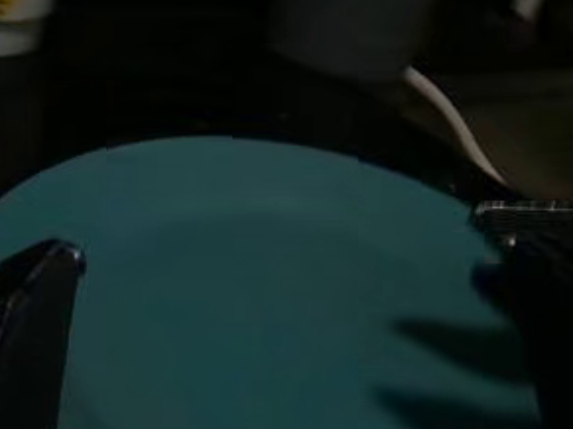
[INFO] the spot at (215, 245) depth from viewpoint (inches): 11.6
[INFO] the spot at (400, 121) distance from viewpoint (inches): 19.4
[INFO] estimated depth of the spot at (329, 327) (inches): 10.7
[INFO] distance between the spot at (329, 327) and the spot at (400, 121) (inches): 9.7
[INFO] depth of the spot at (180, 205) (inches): 11.9
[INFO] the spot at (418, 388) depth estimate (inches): 9.9
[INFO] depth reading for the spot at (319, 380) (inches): 9.7
